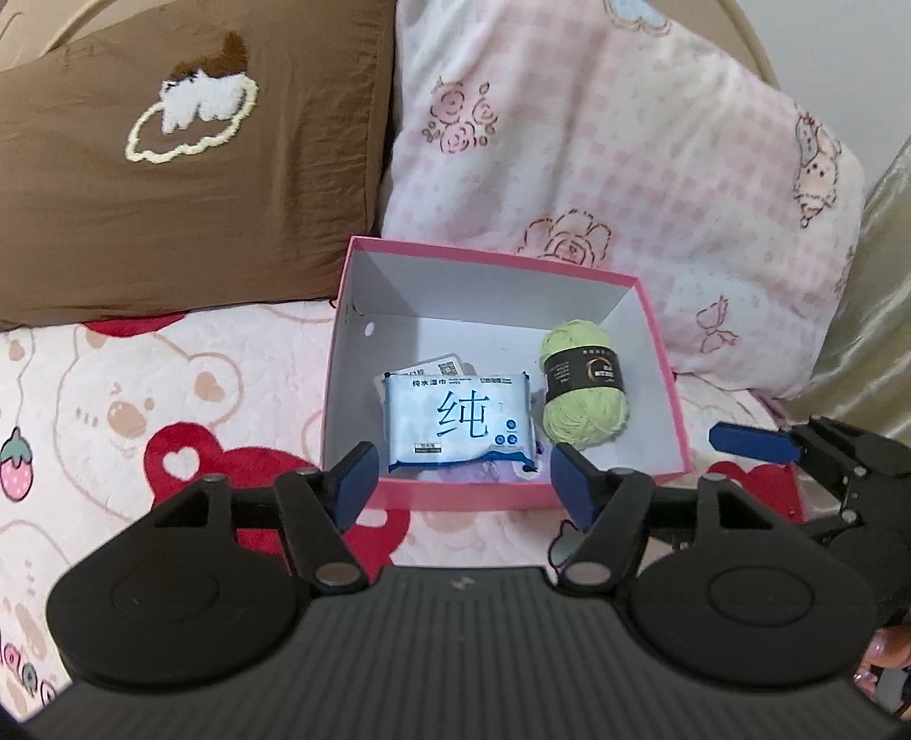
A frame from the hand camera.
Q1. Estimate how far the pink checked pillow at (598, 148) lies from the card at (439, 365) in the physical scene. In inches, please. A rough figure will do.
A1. Approx. 10 inches

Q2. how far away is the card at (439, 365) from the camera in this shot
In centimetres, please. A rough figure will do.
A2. Approx. 39 centimetres

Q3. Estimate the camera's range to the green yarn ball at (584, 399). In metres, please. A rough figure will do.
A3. Approx. 0.36 metres

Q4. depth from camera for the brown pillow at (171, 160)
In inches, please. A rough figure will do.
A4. Approx. 12 inches

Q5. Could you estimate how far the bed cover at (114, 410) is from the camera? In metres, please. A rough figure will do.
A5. Approx. 0.31 metres

